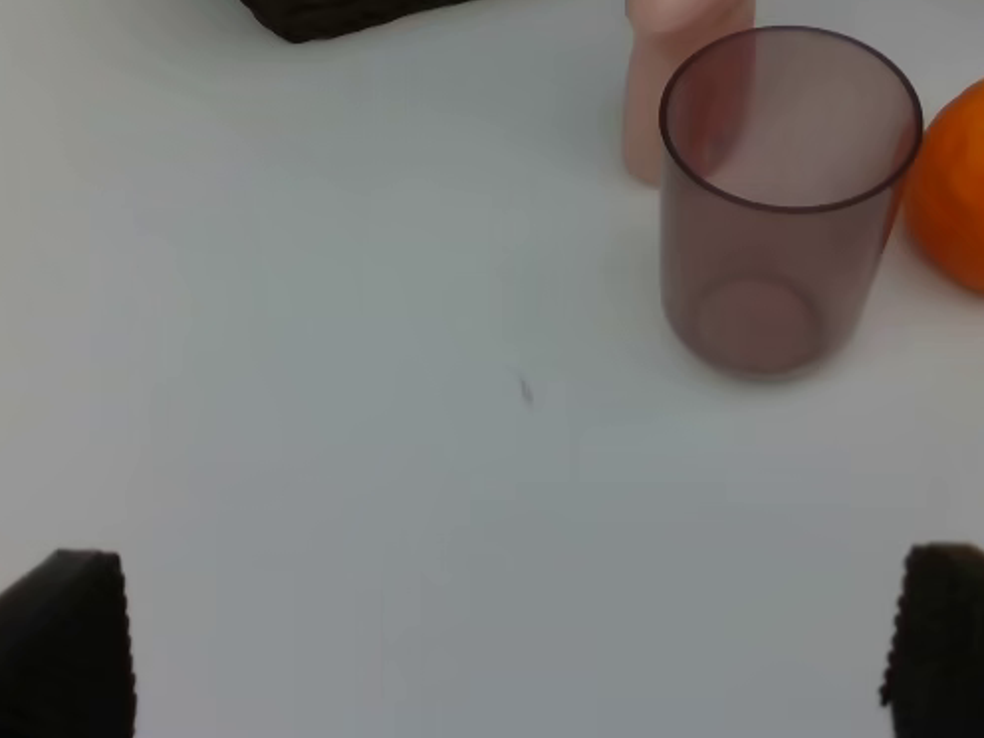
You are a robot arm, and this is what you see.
<question>Would a 5 centimetres gap between the fingers be too small for the cup?
A. No
B. Yes</question>
<answer>B</answer>
<question>Which horizontal direction must the cup itself travel to be centred in the picture?
A. left
B. right</question>
<answer>A</answer>
